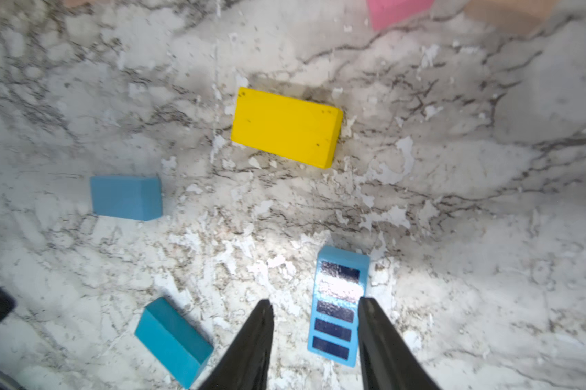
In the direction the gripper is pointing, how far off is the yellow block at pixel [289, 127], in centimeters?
6.2 centimeters
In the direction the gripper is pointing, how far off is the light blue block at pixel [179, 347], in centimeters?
3.8 centimeters
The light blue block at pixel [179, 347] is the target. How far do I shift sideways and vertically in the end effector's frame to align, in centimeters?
Left: 9.7 centimeters, then down: 8.9 centimeters
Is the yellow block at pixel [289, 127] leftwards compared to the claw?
Yes
